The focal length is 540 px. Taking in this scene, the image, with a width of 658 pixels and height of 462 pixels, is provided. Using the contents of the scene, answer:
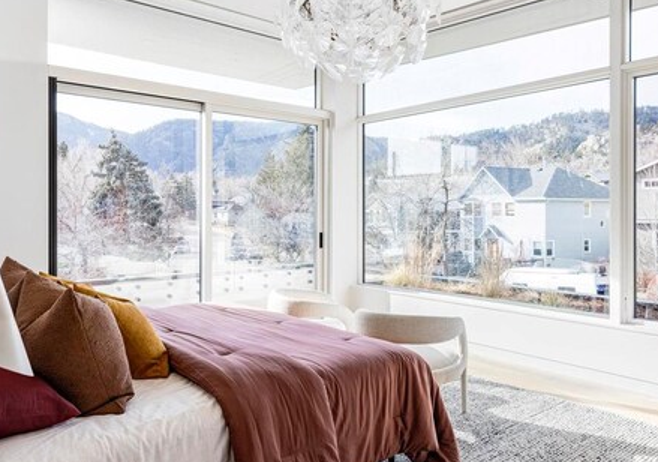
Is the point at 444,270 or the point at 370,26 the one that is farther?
the point at 444,270

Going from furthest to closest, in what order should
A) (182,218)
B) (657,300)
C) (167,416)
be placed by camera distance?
(182,218) > (657,300) > (167,416)

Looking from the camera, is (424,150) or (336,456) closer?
(336,456)

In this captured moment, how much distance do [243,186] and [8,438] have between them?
3750 millimetres

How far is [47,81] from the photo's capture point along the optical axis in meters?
3.78

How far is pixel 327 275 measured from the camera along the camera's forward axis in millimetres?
5697

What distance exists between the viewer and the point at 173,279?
15.1 ft

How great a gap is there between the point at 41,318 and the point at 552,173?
153 inches

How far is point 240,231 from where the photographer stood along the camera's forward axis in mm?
5105

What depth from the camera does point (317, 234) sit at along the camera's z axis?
572cm

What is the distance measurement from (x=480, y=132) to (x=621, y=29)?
1.33 m

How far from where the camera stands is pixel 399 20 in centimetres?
294

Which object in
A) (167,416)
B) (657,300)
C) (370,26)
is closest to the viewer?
(167,416)

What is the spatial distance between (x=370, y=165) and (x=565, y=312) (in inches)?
98.5

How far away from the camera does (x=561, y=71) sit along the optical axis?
4.34 m

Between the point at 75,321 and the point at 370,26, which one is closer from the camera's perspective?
the point at 75,321

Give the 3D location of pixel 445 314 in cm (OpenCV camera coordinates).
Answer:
(106, 76, 488)

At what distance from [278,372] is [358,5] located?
6.44 feet

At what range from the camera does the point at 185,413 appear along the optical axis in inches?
68.8

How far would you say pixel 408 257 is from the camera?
5.46 metres

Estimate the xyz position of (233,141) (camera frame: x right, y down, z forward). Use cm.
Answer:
(-90, -84, 504)

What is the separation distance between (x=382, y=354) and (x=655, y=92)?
2.97 meters

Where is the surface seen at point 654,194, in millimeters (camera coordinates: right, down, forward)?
(2295, -258, 3825)
